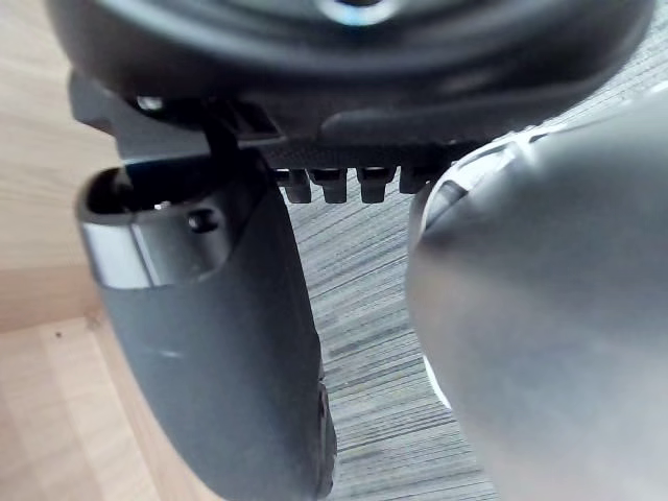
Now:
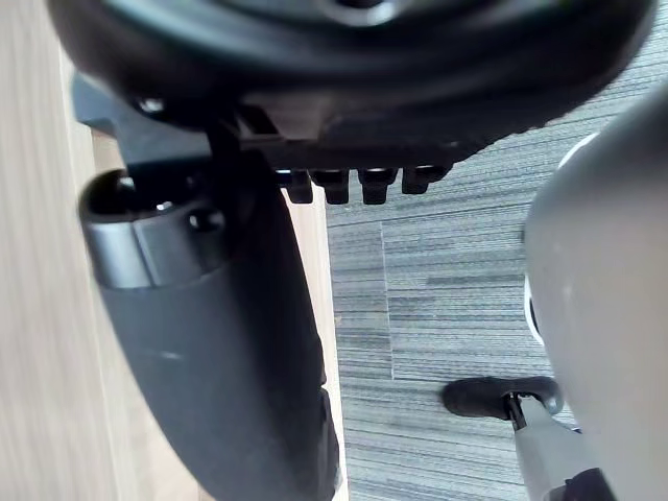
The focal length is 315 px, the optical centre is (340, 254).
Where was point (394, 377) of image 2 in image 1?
hidden
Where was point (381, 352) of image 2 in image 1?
hidden
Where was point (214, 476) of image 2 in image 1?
on the gripper
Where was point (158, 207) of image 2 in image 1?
on the gripper
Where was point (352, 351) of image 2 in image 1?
hidden
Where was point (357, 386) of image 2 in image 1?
hidden
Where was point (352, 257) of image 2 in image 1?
hidden
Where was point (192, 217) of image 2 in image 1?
on the gripper
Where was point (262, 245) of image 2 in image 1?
on the gripper
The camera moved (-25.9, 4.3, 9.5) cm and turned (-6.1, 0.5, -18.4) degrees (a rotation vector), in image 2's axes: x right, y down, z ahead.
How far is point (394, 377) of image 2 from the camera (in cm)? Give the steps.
In image 1: hidden, so can't triangulate
Depth by eye ≈ 63.6 cm
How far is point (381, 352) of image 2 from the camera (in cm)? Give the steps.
In image 1: hidden, so can't triangulate
Depth by eye ≈ 64.3 cm
